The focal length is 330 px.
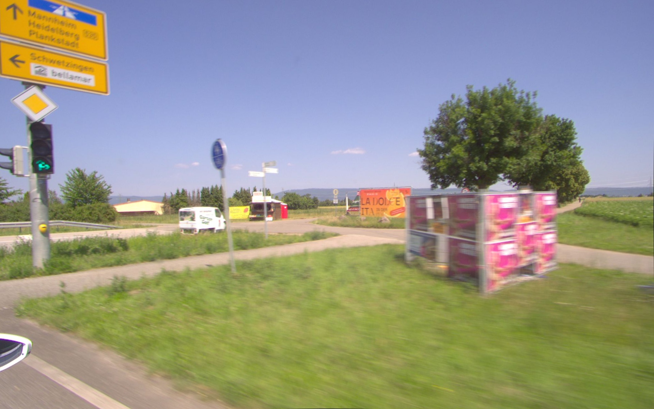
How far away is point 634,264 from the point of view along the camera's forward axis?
30.6ft

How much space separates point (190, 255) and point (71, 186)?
34.5 m

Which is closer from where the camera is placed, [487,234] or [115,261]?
[487,234]

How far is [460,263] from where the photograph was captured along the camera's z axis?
6.74m

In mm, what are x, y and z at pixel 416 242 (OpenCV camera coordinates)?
(2337, 794, 8743)

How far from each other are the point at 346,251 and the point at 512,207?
5412mm

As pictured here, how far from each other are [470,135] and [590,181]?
66.8 meters

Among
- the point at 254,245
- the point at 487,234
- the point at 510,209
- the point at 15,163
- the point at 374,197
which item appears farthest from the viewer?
the point at 374,197

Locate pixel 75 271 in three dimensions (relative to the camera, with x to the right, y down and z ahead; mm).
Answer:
(-6159, 1430, 8179)

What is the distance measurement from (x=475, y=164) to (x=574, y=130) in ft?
85.6

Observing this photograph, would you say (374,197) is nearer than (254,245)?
No

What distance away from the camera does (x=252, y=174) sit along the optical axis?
46.3 feet

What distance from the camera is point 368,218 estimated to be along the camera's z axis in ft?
93.1

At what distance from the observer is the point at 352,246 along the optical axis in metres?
11.8

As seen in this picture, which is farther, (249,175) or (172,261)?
(249,175)

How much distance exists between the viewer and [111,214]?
36.0 meters

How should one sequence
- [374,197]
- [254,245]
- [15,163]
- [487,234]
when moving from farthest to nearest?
[374,197]
[254,245]
[15,163]
[487,234]

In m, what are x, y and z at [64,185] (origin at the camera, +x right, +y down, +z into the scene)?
(-28.00, -2.61, 35.61)

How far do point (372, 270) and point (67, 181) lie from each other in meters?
40.0

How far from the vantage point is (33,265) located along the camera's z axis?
25.1 feet

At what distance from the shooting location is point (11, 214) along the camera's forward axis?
3321 cm

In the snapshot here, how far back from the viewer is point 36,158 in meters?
7.55

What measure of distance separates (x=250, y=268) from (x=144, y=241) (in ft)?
28.8
